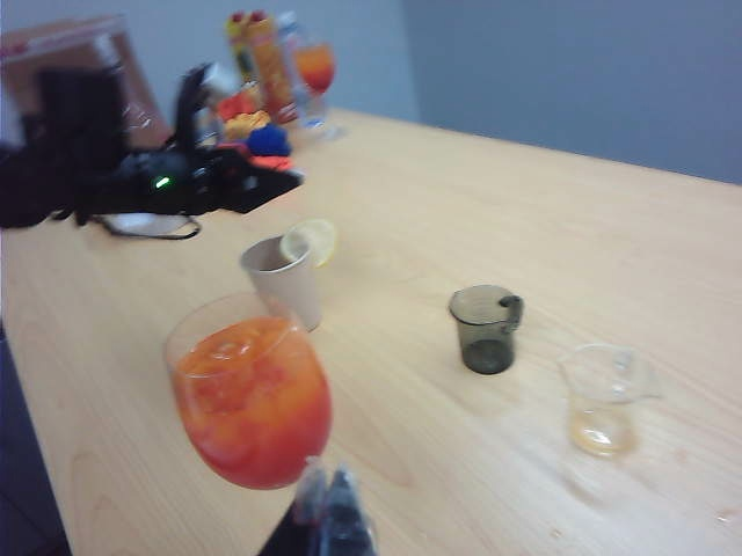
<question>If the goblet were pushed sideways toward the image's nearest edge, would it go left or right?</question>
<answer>Left.</answer>
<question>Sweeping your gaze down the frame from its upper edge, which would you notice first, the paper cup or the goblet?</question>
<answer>The paper cup.</answer>
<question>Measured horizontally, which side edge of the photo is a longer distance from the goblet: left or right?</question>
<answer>Right.</answer>
